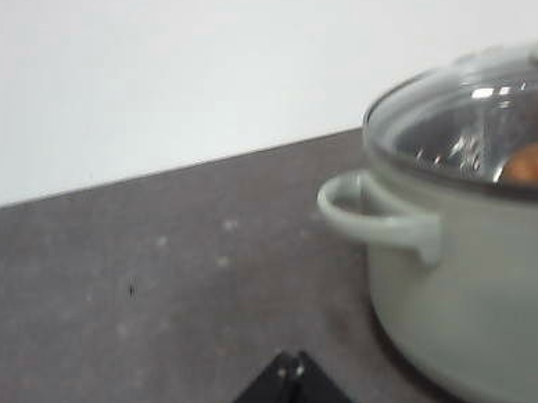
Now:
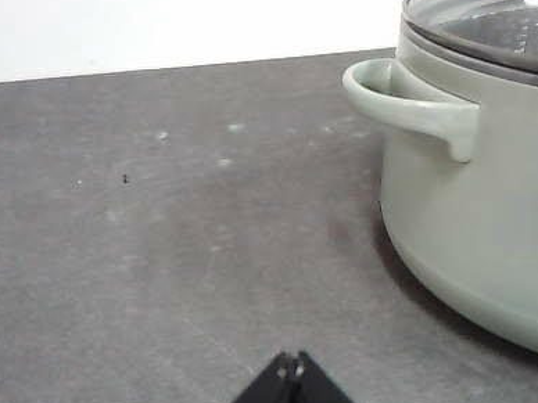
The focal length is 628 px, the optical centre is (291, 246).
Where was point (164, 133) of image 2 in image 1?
[164, 239]
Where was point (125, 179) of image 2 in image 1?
[131, 290]
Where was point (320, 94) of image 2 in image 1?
[307, 182]
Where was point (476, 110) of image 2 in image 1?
[438, 220]
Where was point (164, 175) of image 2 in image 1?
[167, 282]
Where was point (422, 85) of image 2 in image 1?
[388, 199]
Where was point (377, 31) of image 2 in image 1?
[354, 112]
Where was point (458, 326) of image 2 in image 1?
out of view
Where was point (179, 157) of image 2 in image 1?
[180, 261]
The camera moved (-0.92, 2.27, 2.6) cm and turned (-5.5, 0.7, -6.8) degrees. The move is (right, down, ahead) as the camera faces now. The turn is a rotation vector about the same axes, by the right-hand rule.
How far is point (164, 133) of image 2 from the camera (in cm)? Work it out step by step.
Same point in image 1: (164, 239)
Lens distortion: small
With the camera's turn undone = (164, 239) rotated by (5.5, -0.7, 6.8) degrees = (160, 163)
Parallax in y = 163 - 133 = 30 px
Pixels from centre = 163 - 246 = -83 px
Depth = (focal length · move down - pixels from centre · move ahead) / parallax = (628 · 2.27 - (-83) · 2.6) / 30 = (1425.56 - (-215.8)) / 30 = 1641.36 / 30 = 54.7 cm
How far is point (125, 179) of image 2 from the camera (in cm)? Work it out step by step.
Same point in image 1: (131, 290)
Lens distortion: small
With the camera's turn undone = (131, 290) rotated by (5.5, -0.7, 6.8) degrees = (122, 210)
Parallax in y = 210 - 179 = 31 px
Pixels from centre = 210 - 246 = -36 px
Depth = (focal length · move down - pixels from centre · move ahead) / parallax = (628 · 2.27 - (-36) · 2.6) / 31 = (1425.56 - (-93.6)) / 31 = 1519.16 / 31 = 49.0 cm
